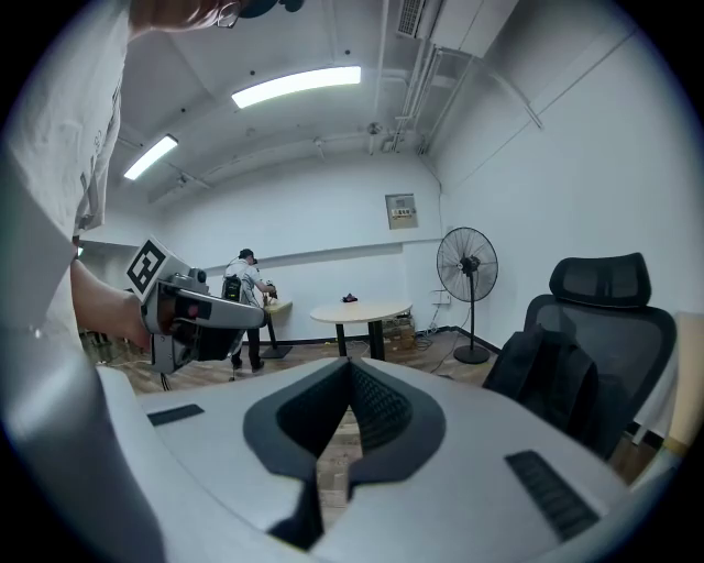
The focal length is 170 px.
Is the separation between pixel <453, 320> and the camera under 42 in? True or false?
False.

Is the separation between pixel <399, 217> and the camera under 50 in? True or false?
False.

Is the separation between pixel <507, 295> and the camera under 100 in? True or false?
True.

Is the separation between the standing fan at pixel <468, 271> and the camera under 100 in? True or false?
True.

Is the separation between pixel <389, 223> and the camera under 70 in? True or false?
False.

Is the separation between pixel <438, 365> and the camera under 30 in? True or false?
False.

